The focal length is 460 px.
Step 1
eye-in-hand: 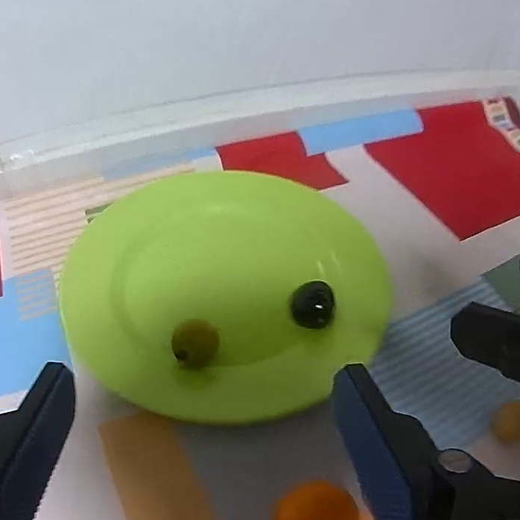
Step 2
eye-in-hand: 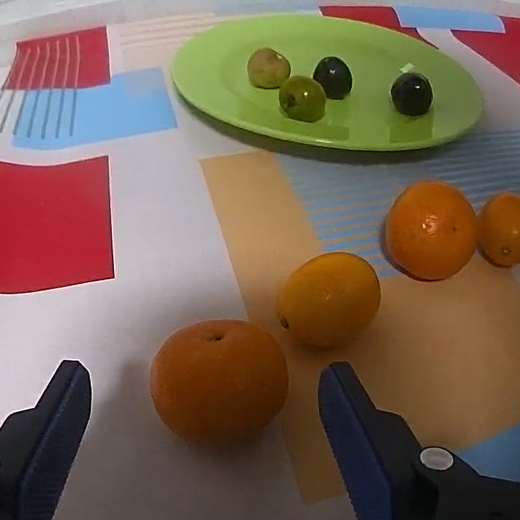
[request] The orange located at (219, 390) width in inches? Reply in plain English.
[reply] It measures about 1.6 inches.
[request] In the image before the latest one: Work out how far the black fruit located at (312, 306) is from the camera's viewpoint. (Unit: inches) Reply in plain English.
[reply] It's about 10.4 inches away.
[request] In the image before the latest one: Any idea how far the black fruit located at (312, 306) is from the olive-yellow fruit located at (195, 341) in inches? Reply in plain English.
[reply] It's about 2.8 inches.
